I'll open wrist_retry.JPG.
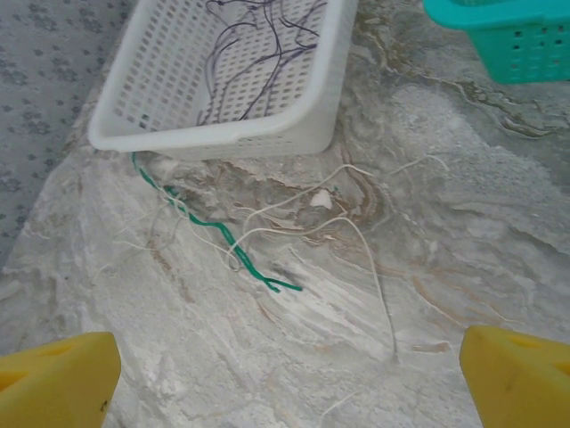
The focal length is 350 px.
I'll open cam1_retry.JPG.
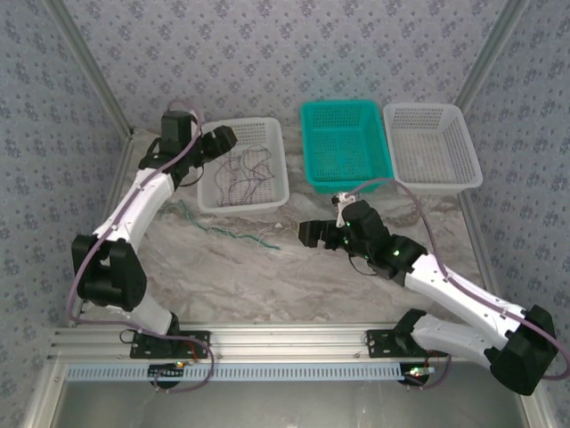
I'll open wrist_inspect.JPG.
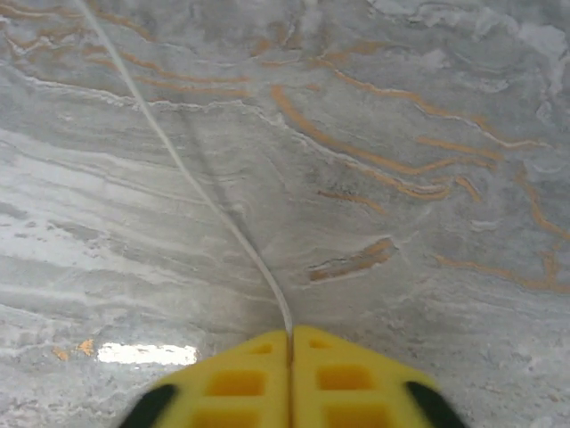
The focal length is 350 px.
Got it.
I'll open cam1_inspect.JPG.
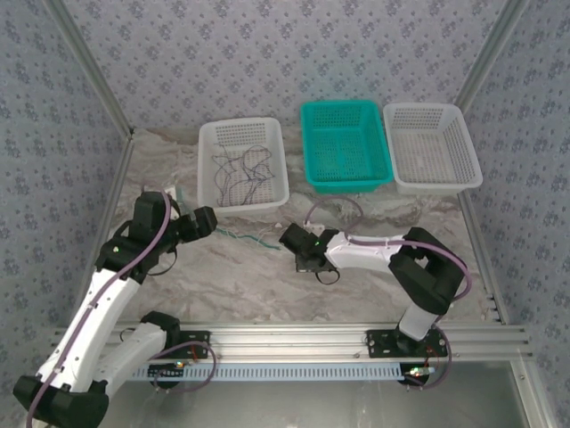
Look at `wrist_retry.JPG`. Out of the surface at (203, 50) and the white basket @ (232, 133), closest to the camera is the white basket @ (232, 133).
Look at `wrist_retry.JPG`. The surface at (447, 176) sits 270 mm from the camera.
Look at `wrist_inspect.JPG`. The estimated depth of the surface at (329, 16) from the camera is 87 mm.
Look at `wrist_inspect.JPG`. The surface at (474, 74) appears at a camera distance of 88 mm.
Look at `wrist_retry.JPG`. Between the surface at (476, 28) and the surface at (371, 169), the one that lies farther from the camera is the surface at (371, 169).
